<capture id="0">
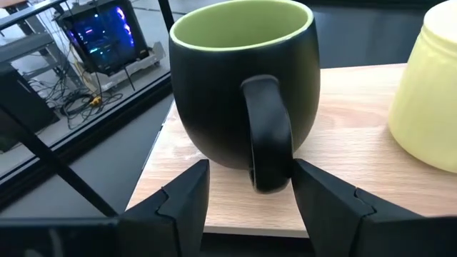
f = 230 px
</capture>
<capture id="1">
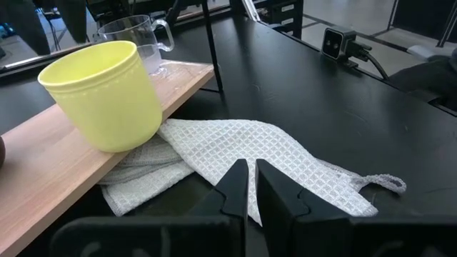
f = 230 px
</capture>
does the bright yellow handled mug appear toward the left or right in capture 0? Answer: Right
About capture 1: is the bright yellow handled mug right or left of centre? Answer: Left
